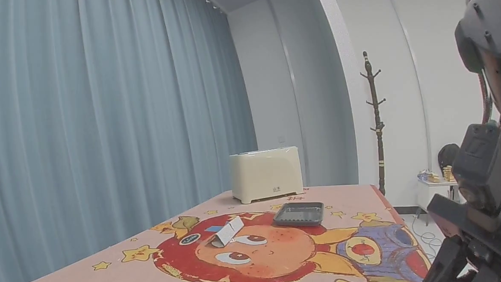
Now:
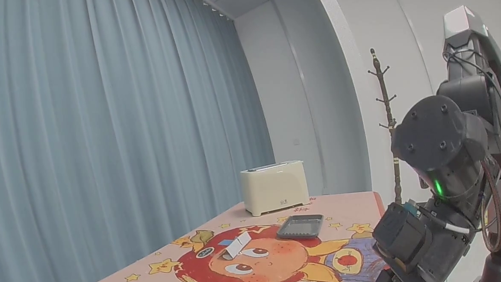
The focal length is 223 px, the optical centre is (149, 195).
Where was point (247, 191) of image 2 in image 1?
[237, 176]
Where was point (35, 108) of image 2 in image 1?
[9, 78]
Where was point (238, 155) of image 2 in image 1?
[223, 149]
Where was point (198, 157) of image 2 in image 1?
[182, 146]
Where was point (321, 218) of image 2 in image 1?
[320, 205]
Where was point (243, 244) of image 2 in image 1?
[235, 230]
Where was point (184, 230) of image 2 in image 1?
[165, 217]
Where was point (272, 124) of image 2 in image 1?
[258, 121]
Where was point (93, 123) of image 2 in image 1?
[72, 99]
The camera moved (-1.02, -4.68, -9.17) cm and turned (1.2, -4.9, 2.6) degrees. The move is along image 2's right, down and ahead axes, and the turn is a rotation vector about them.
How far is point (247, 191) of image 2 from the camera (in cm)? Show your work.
Match in image 1: (237, 176)
Lens distortion: too large to triangulate
Depth ≈ 76.5 cm
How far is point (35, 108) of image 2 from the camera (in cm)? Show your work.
Match in image 1: (9, 78)
Lens distortion: too large to triangulate
Depth ≈ 91.9 cm
